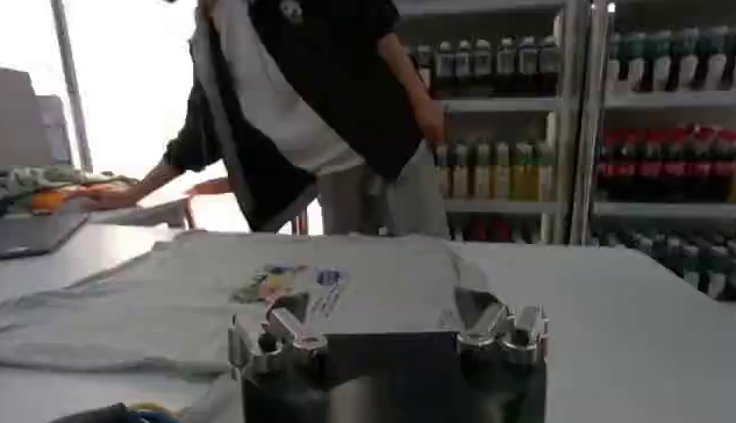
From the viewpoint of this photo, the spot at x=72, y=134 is 253 cm away.
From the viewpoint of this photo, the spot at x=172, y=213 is 123 cm away.
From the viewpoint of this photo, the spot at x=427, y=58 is 138 cm away.
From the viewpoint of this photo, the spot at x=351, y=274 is 57 cm away.
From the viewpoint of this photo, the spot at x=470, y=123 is 168 cm away.
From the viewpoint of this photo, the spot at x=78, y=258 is 68 cm away.
